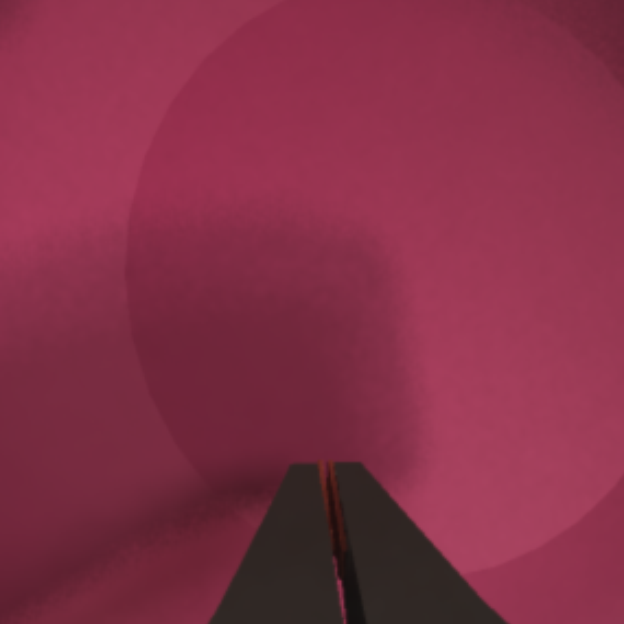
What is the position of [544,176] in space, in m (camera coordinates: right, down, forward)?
(0.043, -0.025, 0.111)

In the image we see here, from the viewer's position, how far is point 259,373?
0.101 m

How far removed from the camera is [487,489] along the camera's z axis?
0.359 ft

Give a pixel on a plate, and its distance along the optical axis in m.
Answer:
[340,228], 0.103 m

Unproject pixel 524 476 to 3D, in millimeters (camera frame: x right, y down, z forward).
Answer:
(40, 30, 111)

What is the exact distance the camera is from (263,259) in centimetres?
10.1

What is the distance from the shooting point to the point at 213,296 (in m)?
0.099

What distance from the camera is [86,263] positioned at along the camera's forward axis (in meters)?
0.093

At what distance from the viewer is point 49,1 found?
83mm

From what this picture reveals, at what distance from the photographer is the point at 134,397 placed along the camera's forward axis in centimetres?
9.6

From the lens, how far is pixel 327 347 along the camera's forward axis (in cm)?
10.3
